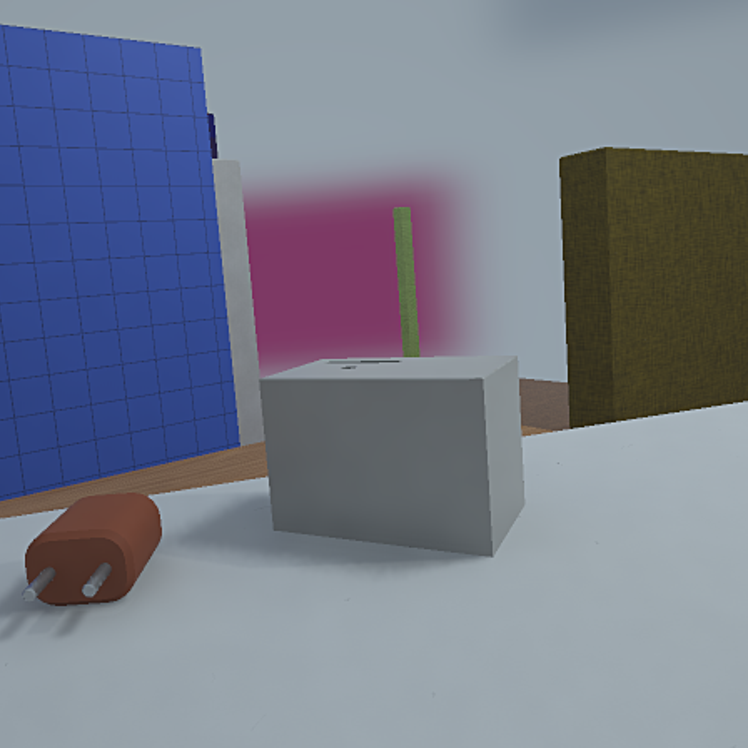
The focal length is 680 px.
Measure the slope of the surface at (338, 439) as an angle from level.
Roughly 90 deg
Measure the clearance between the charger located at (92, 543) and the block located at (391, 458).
Roughly 46 millimetres
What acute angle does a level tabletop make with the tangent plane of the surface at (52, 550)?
Roughly 89 deg
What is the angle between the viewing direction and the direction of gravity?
Roughly 81 deg
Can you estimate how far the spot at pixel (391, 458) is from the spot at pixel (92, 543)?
Roughly 110 millimetres
